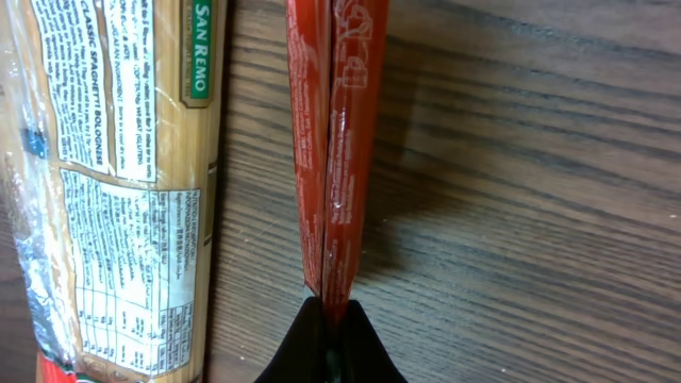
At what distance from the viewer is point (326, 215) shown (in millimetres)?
84

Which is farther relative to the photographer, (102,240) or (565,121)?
(102,240)

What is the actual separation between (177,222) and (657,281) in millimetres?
148

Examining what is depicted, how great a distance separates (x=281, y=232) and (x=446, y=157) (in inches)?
2.60

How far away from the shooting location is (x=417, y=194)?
112 mm

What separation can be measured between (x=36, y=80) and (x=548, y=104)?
0.482ft

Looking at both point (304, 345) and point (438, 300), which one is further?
point (438, 300)

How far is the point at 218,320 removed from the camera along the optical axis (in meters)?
0.158

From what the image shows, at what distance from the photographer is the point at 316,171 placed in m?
0.083

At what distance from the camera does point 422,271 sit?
120 millimetres

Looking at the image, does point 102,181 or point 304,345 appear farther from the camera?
point 102,181

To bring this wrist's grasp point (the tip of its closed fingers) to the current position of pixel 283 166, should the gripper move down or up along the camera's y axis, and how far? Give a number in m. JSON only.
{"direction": "up", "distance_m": 0.043}

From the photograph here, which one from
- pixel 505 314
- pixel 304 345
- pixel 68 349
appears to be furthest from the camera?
pixel 68 349

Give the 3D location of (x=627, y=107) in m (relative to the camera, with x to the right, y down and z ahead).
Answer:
(0.075, -0.021, 0.089)

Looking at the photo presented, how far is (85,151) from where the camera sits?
104mm

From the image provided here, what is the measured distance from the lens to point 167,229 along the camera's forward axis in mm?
114

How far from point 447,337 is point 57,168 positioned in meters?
0.146

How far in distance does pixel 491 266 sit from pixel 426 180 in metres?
0.036

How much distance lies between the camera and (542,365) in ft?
0.389

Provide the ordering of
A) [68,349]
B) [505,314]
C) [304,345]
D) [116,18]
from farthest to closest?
[68,349]
[505,314]
[116,18]
[304,345]

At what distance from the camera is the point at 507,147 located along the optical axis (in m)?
0.100

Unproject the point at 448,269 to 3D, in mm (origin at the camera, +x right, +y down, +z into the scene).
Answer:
(38, 27, 117)

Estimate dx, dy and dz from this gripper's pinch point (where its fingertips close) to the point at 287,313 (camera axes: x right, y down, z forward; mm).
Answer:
(-21, 17, 49)

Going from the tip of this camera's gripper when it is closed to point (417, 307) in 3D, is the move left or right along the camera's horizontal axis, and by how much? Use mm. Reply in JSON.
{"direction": "right", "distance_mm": 29}

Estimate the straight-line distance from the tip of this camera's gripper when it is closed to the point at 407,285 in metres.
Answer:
0.038

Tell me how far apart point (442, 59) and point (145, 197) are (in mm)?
98

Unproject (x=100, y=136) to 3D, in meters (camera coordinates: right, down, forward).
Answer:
(-0.069, -0.016, 0.100)
